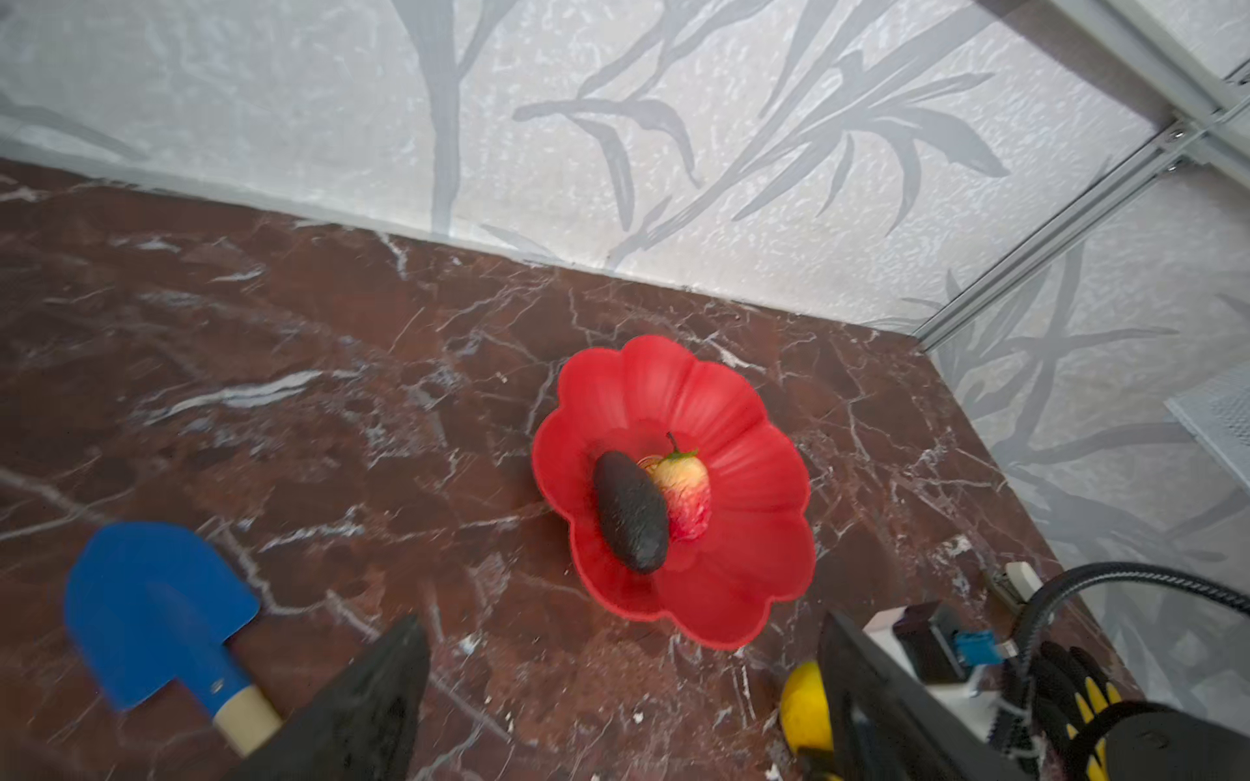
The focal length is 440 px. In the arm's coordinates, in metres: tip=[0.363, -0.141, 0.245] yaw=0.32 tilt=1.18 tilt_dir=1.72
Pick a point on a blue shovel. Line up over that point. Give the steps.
Blue shovel: at (158, 600)
Spot straight below the gripper: (473, 727)
Error right in the image ≈ -0.177 m
Error up in the image ≈ 0.050 m
Image right, in the arm's axes = (cos(yaw), sin(yaw)) = (cos(0.32), sin(0.32)) = (0.949, 0.315)
Image up, in the arm's axes = (-sin(yaw), cos(yaw)) = (-0.315, 0.949)
Move = error right × image right + error up × image up = -0.177 × (0.949, 0.315) + 0.050 × (-0.315, 0.949) = (-0.184, -0.008) m
New position = tip + move = (0.363, -0.141) + (-0.184, -0.008) = (0.179, -0.149) m
Distance to move = √((-0.184)² + (-0.008)²) = 0.184 m
Lined up before the move (within 0.02 m)? 0.184 ≥ 0.02, so no
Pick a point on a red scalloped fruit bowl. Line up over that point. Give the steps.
Red scalloped fruit bowl: at (644, 392)
Spot straight below the gripper: (473, 727)
Error right in the image ≈ 0.112 m
Error up in the image ≈ 0.251 m
Image right, in the arm's axes = (cos(yaw), sin(yaw)) = (cos(0.32), sin(0.32)) = (0.949, 0.315)
Image up, in the arm's axes = (-sin(yaw), cos(yaw)) = (-0.315, 0.949)
Move = error right × image right + error up × image up = 0.112 × (0.949, 0.315) + 0.251 × (-0.315, 0.949) = (0.027, 0.273) m
New position = tip + move = (0.363, -0.141) + (0.027, 0.273) = (0.390, 0.132) m
Distance to move = √(0.027² + 0.273²) = 0.274 m
Lined up before the move (within 0.02 m)? 0.274 ≥ 0.02, so no
